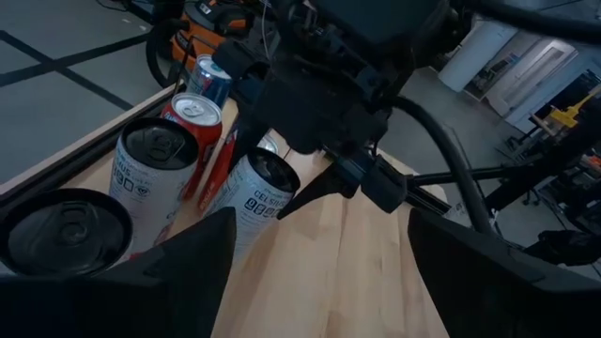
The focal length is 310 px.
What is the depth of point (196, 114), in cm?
32.1
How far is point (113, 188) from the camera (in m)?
0.221
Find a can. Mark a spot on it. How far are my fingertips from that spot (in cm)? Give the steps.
Where the fingertips would meet: pixel (330, 225), depth ≈ 11.0 cm
Can: pixel (157, 145), depth ≈ 22.1 cm
Forward = object depth − fingertip depth = 22.1 − 11.0 = 11.1 cm
Right of the fingertips ≈ -11.6 cm
Down from the fingertips ≈ -3.8 cm
Distance = √(forward² + right² + down²) = √(11.1² + (-11.6)² + (-3.8)²) = 16.5 cm
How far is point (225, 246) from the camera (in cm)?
9.1
